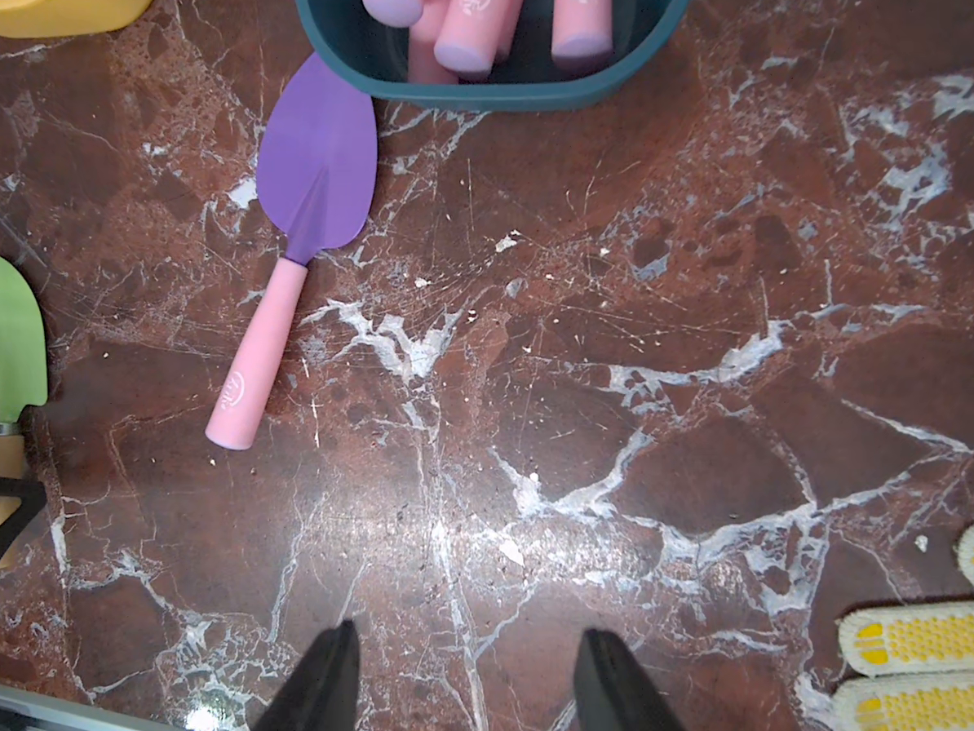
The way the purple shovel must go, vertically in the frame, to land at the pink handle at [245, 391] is down.
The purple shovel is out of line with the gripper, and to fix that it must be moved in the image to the right.
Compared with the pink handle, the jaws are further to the right in the image.
